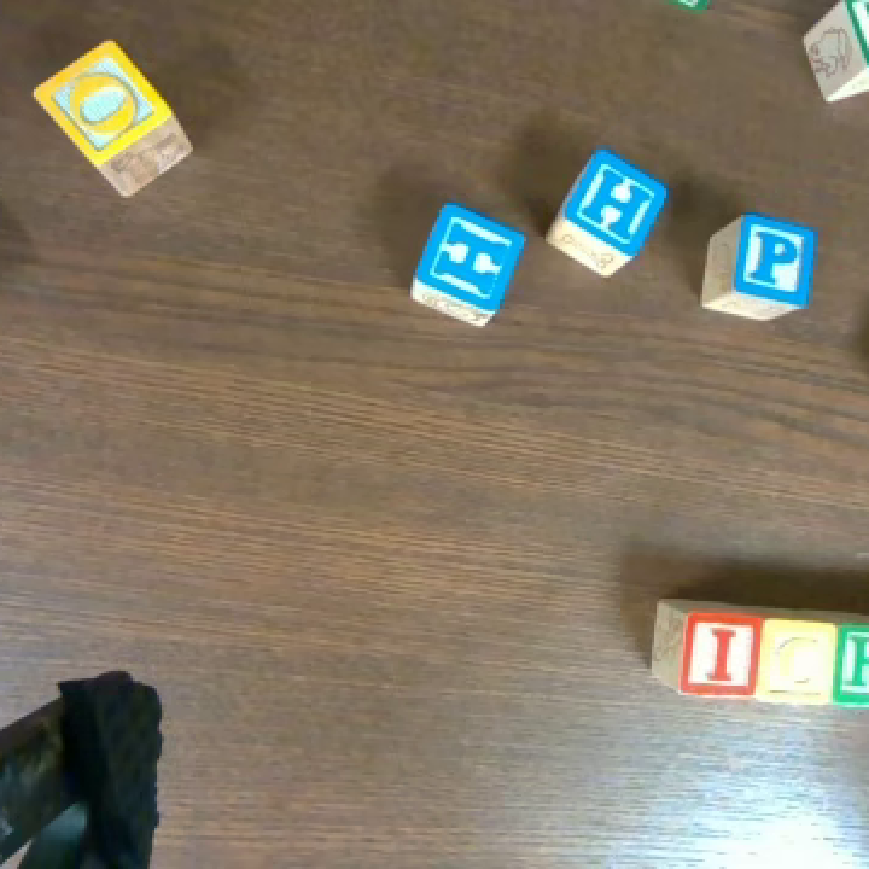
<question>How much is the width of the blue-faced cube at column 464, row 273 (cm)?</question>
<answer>3.0cm.</answer>
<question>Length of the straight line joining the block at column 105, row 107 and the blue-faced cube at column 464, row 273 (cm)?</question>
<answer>12.4cm.</answer>
